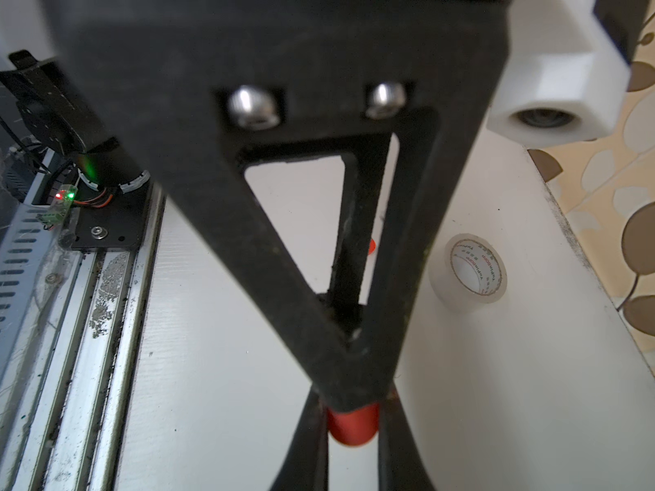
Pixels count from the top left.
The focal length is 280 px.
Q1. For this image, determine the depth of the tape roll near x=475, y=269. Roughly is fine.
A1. 0.39 metres

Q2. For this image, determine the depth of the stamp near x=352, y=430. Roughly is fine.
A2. 0.07 metres

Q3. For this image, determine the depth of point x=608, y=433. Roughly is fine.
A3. 0.34 metres

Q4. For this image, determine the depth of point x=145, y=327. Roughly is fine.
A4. 0.31 metres

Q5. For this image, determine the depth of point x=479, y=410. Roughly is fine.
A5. 0.32 metres

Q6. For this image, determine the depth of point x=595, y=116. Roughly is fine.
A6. 0.06 metres

